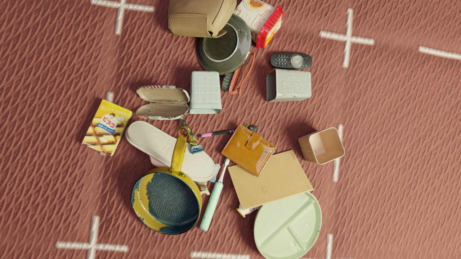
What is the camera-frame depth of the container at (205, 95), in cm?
95.4
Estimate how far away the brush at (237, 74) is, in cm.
98.4
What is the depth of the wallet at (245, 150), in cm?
96.5
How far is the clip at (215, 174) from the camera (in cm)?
97.7
